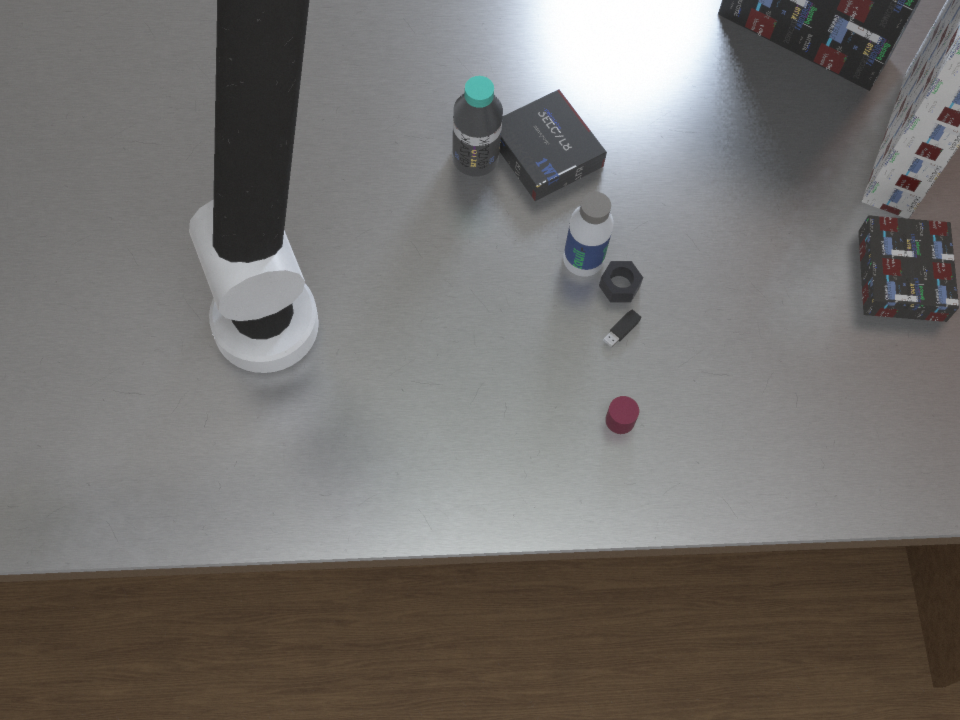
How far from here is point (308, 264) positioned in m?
1.29

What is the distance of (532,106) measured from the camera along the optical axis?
1.35m

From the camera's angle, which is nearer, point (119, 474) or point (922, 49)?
point (119, 474)

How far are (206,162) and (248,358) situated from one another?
26.1cm

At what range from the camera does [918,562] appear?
6.873 feet

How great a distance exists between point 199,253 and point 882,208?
0.74 m

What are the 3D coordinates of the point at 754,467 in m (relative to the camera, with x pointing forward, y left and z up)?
(1.215, -0.273, -0.107)

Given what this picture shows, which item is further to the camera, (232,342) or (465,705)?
(465,705)

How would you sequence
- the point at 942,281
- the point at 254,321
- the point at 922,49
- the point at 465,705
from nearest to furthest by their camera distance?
the point at 254,321 → the point at 942,281 → the point at 922,49 → the point at 465,705

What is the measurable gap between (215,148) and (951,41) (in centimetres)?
69.0

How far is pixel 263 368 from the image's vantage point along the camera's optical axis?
1.22 metres

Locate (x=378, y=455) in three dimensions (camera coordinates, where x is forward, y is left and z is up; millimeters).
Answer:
(1206, 100, -94)

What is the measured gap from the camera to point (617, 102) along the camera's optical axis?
139.0 cm

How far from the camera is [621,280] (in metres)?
1.30

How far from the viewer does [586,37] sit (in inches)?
56.16

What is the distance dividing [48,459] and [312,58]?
540 mm

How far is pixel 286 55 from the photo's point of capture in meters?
0.85
